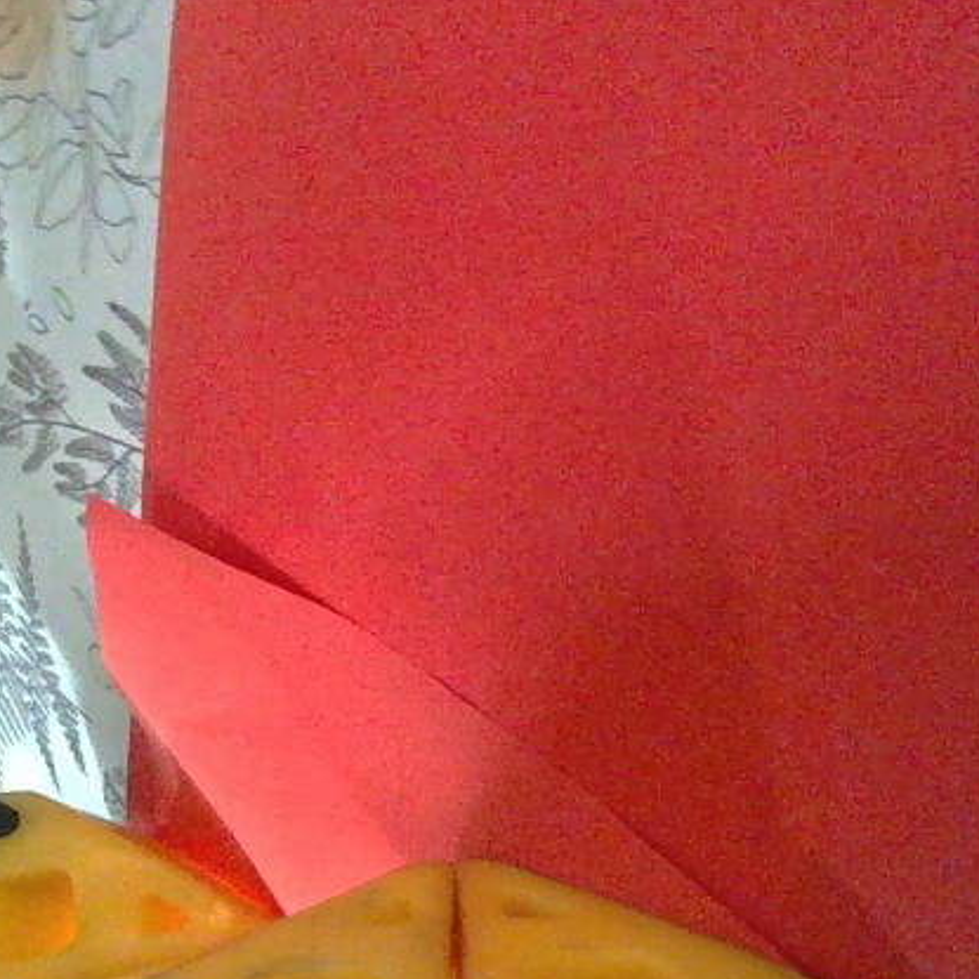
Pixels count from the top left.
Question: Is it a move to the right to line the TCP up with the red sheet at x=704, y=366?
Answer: Yes

